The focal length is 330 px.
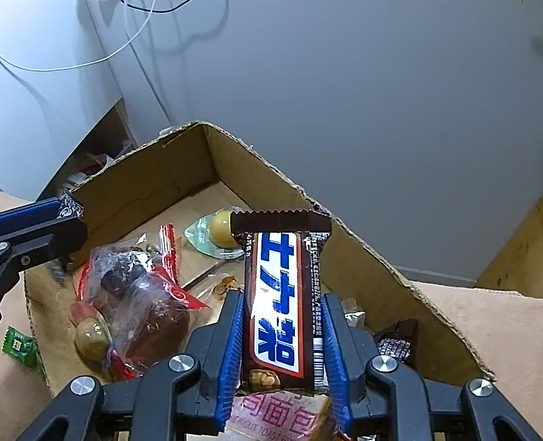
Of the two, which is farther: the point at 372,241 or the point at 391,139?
the point at 372,241

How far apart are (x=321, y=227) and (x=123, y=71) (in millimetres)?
678

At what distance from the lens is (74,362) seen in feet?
0.515

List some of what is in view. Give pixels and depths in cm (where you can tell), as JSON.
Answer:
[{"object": "yellow sweet", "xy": [221, 221], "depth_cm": 22.2}, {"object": "box", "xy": [383, 266], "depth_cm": 14.8}, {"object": "clear red-trimmed bag", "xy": [139, 308]}, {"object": "brown chocolate bar", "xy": [282, 287], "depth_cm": 11.3}]

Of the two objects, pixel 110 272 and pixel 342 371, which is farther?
pixel 110 272

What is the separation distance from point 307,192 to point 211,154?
1.646 ft

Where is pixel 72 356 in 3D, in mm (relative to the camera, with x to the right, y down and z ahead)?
(-121, 83, 159)

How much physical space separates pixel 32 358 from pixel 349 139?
1.928ft

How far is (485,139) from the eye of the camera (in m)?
0.486

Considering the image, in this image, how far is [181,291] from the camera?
17.9 centimetres

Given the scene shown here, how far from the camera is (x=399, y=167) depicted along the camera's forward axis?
0.606 m

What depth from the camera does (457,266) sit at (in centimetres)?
79.7

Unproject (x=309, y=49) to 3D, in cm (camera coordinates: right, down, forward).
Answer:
(6.0, -27.7, 47.6)

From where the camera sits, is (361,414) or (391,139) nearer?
(361,414)

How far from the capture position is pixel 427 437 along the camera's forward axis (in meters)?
0.049

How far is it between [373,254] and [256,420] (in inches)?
3.79

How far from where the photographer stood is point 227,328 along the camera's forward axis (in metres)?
0.094

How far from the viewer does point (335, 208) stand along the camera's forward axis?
761mm
